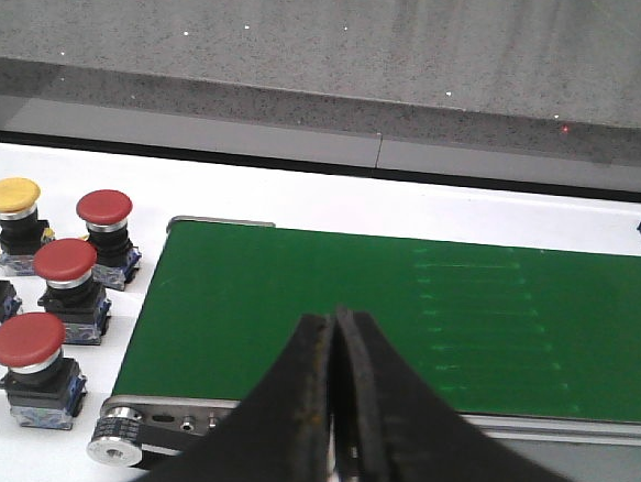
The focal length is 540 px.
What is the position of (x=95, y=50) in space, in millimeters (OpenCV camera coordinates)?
(-231, -196, 556)

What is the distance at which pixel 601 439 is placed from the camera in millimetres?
320

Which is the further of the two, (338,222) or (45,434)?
(338,222)

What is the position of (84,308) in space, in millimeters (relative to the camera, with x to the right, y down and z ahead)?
(-163, 47, 381)

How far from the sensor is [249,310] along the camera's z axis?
1.150 ft

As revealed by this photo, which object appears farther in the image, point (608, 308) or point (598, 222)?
point (598, 222)

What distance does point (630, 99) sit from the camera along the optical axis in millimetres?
598

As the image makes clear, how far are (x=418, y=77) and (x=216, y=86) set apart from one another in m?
0.220

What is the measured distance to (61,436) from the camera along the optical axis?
351 millimetres

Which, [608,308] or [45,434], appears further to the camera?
[608,308]

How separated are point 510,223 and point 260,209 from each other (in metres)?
0.261

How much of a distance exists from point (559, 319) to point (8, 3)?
2.199ft

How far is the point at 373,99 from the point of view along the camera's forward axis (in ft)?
1.765

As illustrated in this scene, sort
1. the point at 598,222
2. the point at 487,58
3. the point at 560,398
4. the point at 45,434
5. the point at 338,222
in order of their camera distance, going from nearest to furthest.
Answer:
1. the point at 560,398
2. the point at 45,434
3. the point at 338,222
4. the point at 598,222
5. the point at 487,58

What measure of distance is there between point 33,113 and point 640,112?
0.645m

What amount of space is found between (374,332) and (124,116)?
53.0cm

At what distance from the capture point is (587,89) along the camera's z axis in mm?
608

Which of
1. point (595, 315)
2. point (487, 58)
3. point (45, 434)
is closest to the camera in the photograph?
point (45, 434)

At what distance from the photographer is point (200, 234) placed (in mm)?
400

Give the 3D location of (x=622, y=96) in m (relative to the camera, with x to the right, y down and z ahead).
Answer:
(0.342, -0.164, 0.604)

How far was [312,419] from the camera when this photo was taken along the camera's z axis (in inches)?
2.88

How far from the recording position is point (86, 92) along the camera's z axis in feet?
1.800

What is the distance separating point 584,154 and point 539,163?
4.5 cm
